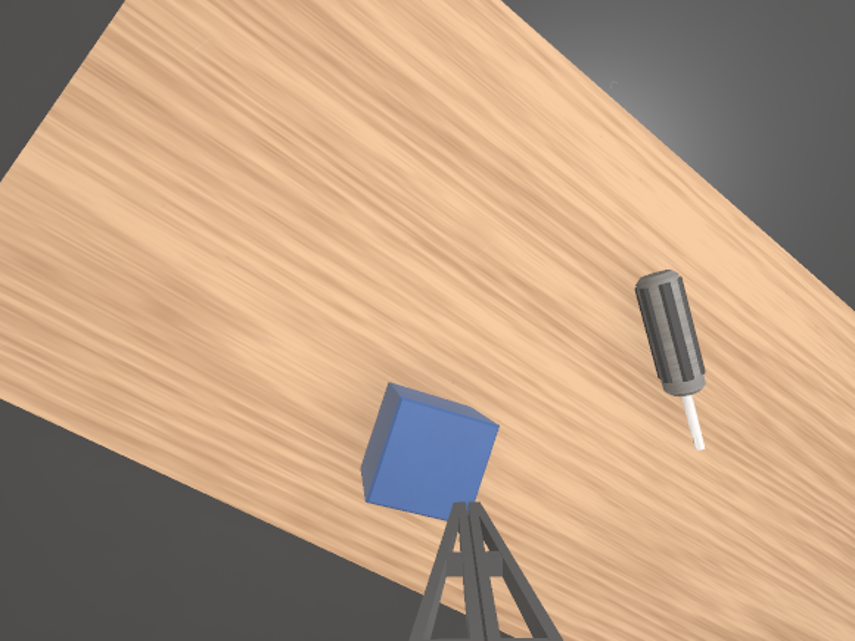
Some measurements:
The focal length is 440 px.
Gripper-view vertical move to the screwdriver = Up
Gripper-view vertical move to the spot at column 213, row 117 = Up
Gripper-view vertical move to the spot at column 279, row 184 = Up
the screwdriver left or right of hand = Right
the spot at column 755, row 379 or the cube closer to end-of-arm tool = The cube
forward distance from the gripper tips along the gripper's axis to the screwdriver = 10.5 centimetres
